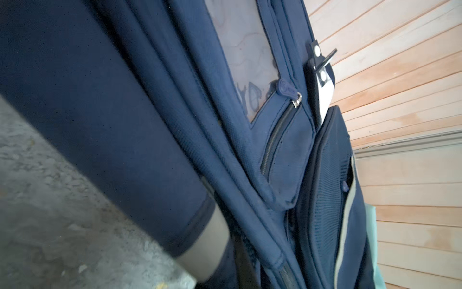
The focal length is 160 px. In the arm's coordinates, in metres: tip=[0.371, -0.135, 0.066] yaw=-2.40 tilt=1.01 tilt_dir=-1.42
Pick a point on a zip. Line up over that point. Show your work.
Zip: at (283, 122)
Going straight down, the gripper lands at: (181, 231)
Offset right in the image ≈ 0.043 m
Offset up in the image ≈ 0.078 m
Image right, in the arm's axes = (cos(yaw), sin(yaw)) = (cos(-2.40), sin(-2.40)) = (-0.737, -0.675)
Image up, in the arm's axes = (-sin(yaw), cos(yaw)) = (0.675, -0.737)
Move = offset right × image right + offset up × image up = 0.043 × (-0.737, -0.675) + 0.078 × (0.675, -0.737) = (0.021, -0.087) m
New position = tip + move = (0.371, -0.135) + (0.021, -0.087) = (0.392, -0.222) m
Distance to move = √(0.021² + (-0.087)²) = 0.089 m
Already lined up (within 0.02 m)? 0.089 ≥ 0.02, so no
